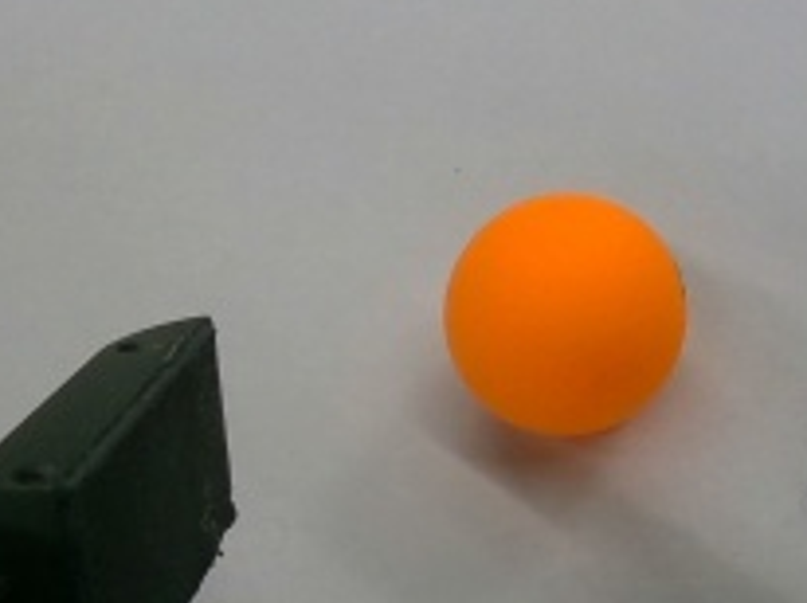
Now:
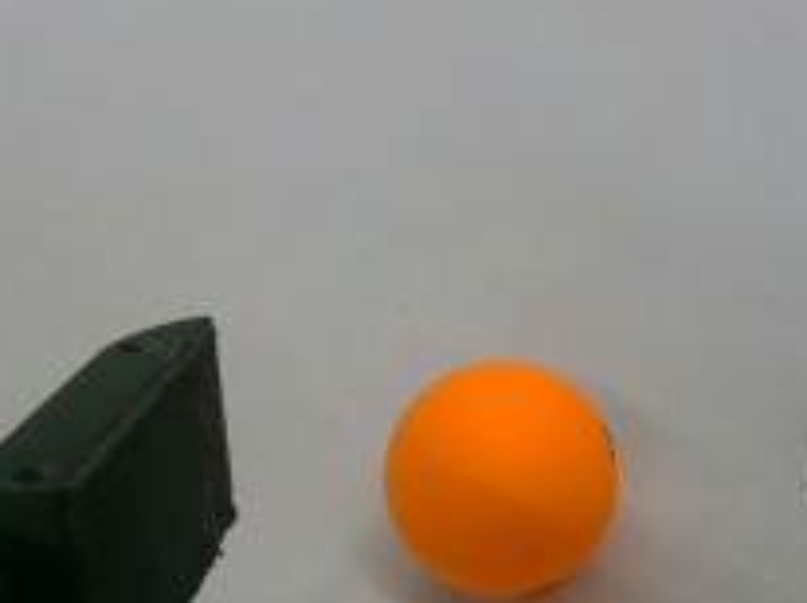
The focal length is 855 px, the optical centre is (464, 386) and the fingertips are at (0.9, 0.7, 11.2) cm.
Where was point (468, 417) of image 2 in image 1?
[530, 259]
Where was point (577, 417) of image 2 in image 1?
[645, 258]
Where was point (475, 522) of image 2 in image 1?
[535, 368]
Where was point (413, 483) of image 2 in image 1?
[472, 327]
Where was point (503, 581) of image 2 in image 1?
[563, 423]
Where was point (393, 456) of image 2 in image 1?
[453, 297]
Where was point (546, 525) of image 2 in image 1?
[609, 370]
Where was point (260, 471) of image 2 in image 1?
[313, 329]
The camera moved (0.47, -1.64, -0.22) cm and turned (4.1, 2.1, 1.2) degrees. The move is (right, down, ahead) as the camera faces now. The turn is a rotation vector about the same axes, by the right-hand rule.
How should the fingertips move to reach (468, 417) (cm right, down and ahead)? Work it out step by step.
Same point in image 1: (530, 259)
Lens distortion: small
Corrected for the turn = (530, 259) rotated by (-4.1, -2.1, -1.2) degrees = (496, 320)
Shift in y = 320 - 417 = -97 px
Pixels from centre = 320 - 386 = -66 px
Depth = (focal length * move down - pixels from centre * move ahead) / shift = (855 * (-1.64) - (-66) * (-0.22)) / (-97) = (-1402.2 - 14.52) / (-97) = -1416.72 / (-97) = 14.6 cm
Right of the camera = (x - centre x) * depth / focal length = (468 - 464) * 14.6 / 855 = 0.1 cm
Down from the camera = (y - centre y) * depth / focal length = (417 - 386) * 14.6 / 855 = 0.5 cm
Offset = (right, down, depth) - fingertips = (0.1, 0.5, 14.6) - (0.9, 0.7, 11.2) = (-0.8, -0.2, 3.4) cm
If I closed now, would that point be between the fingertips? no
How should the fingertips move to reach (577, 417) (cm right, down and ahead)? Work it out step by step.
Same point in image 1: (645, 258)
Lens distortion: small
Corrected for the turn = (645, 258) rotated by (-4.1, -2.1, -1.2) degrees = (609, 317)
Shift in y = 317 - 417 = -100 px
Pixels from centre = 317 - 386 = -69 px
Depth = (focal length * move down - pixels from centre * move ahead) / shift = (855 * (-1.64) - (-69) * (-0.22)) / (-100) = (-1402.2 - 15.18) / (-100) = -1417.38 / (-100) = 14.2 cm
Right of the camera = (x - centre x) * depth / focal length = (577 - 464) * 14.2 / 855 = 1.9 cm
Down from the camera = (y - centre y) * depth / focal length = (417 - 386) * 14.2 / 855 = 0.5 cm
Offset = (right, down, depth) - fingertips = (1.9, 0.5, 14.2) - (0.9, 0.7, 11.2) = (1.0, -0.2, 3.0) cm
If I closed now, would that point be between the fingertips? no
